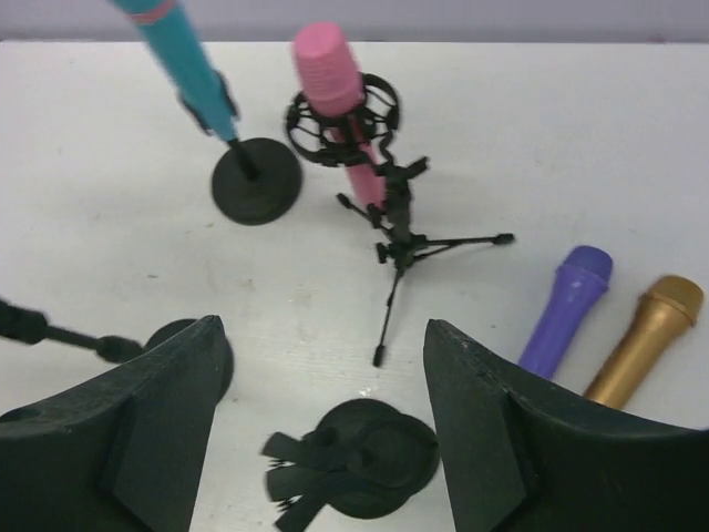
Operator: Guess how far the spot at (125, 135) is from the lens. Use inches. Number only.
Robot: 25.5
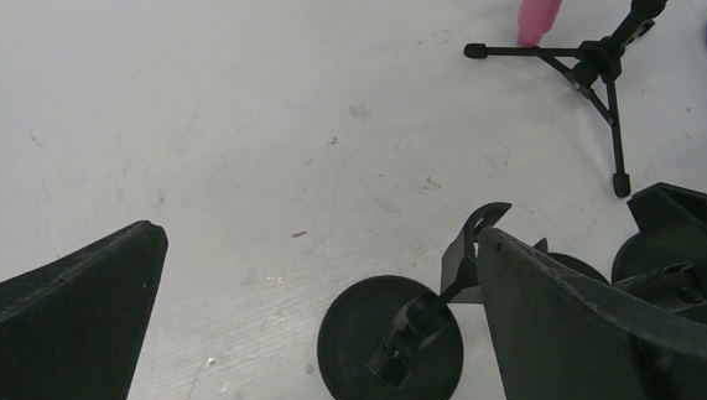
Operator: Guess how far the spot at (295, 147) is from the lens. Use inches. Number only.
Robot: 19.3
